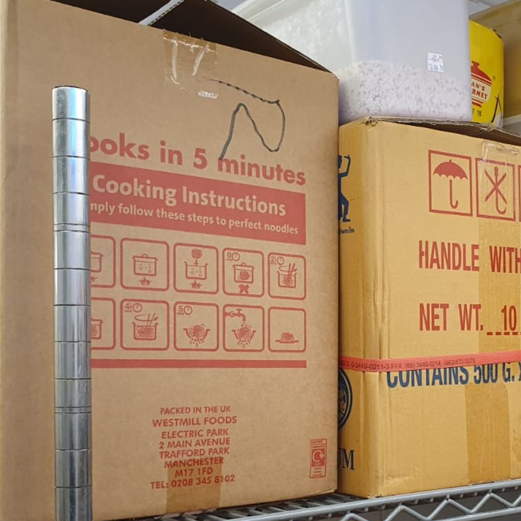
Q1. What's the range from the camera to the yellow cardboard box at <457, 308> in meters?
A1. 1.093

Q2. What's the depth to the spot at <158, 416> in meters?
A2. 0.951

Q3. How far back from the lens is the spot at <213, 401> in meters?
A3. 0.977

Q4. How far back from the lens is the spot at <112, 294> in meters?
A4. 0.935

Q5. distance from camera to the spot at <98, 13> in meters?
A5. 0.935

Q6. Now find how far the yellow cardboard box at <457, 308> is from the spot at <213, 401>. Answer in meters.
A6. 0.275

